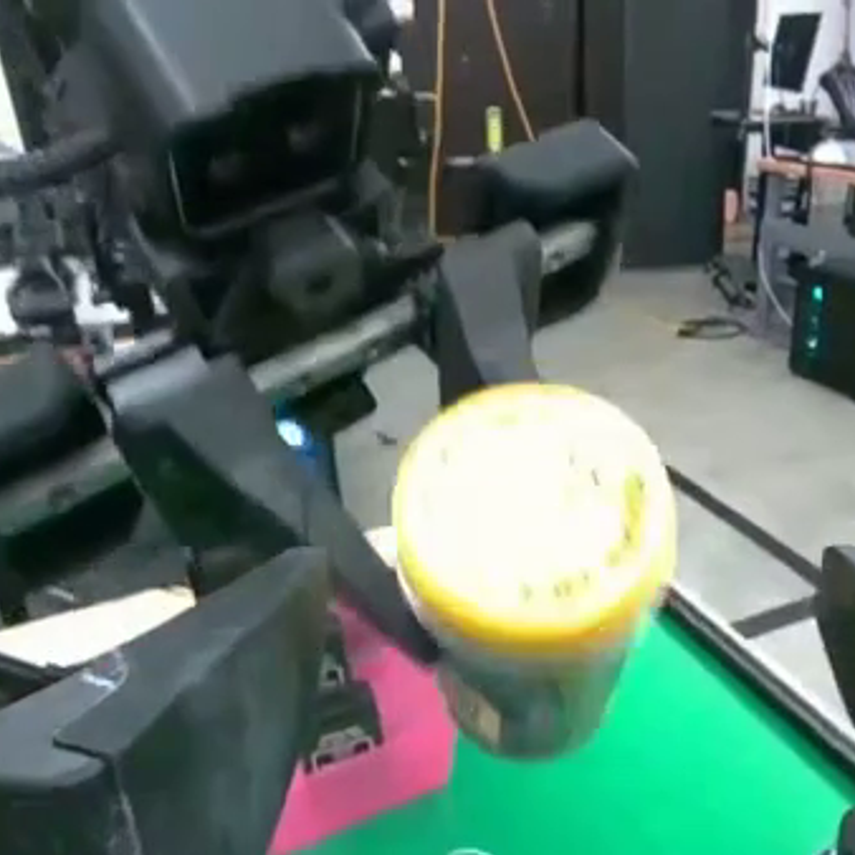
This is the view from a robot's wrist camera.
<question>width of the yellow-lidded jar at [532, 484]? Reply in plain English.</question>
<answer>For the yellow-lidded jar at [532, 484], the width is 4.6 cm.</answer>
